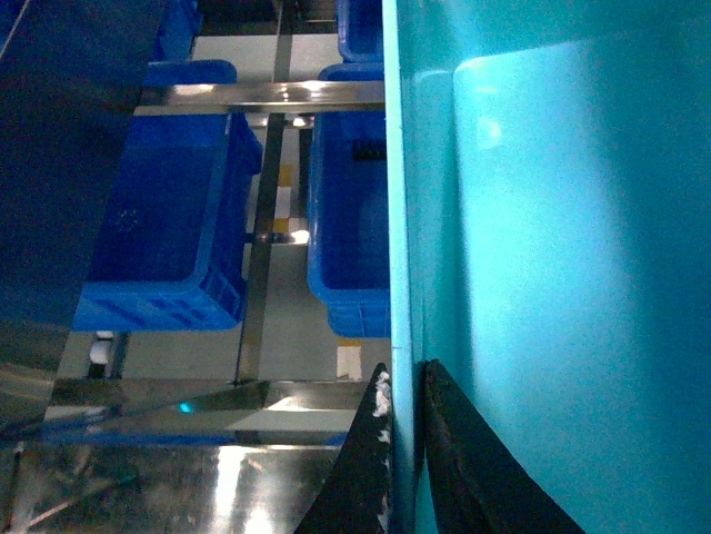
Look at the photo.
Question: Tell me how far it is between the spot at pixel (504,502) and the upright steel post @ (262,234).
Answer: 25.4 in

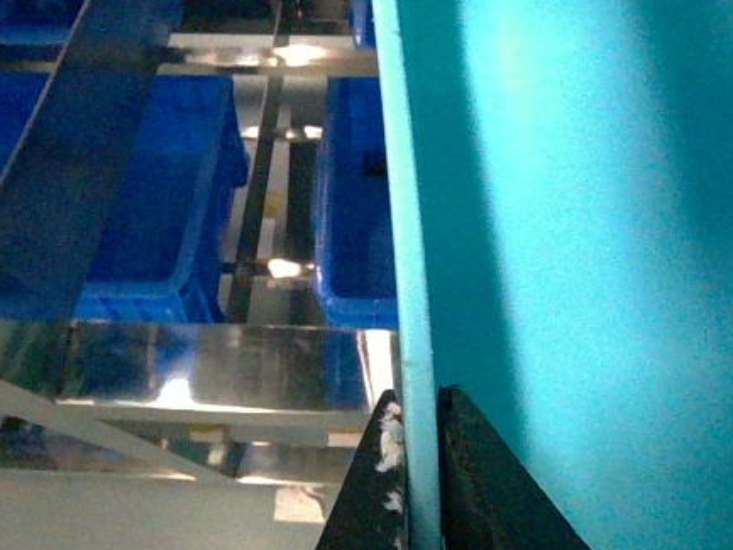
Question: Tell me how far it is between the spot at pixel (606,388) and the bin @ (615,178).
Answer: 2.4 in

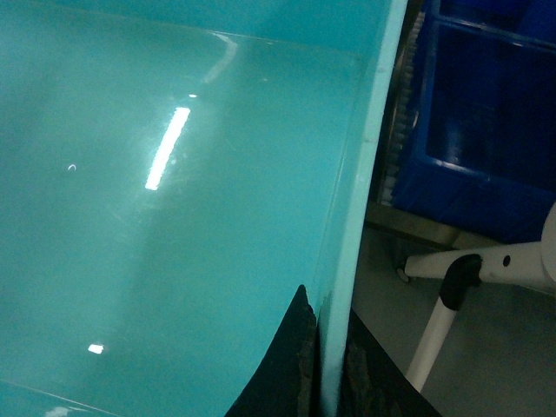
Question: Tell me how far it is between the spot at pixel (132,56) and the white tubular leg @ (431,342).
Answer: 26.4 in

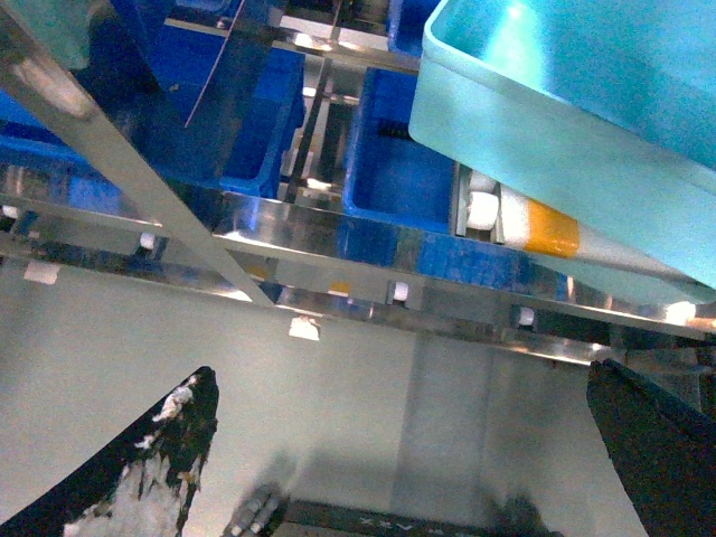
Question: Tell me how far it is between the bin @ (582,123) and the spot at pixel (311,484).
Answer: 34.0 in

